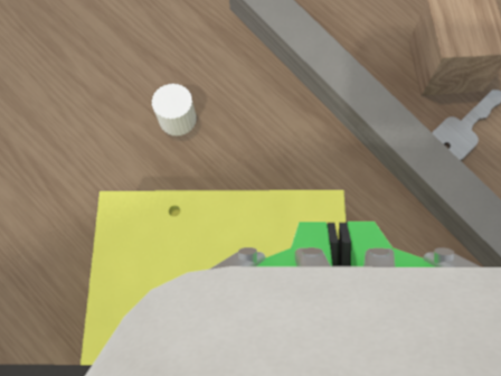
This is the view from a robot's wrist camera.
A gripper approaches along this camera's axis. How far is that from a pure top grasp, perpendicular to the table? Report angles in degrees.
about 20 degrees
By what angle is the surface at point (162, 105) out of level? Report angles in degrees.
about 0 degrees
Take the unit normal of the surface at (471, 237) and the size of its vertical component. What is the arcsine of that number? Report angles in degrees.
about 0 degrees
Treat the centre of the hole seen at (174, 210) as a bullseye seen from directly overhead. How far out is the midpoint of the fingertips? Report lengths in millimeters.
about 66 mm
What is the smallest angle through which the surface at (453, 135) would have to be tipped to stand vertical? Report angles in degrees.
about 90 degrees
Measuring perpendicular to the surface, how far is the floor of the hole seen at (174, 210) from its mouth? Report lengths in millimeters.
about 4 mm
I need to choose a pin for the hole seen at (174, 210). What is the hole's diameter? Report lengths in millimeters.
about 5 mm
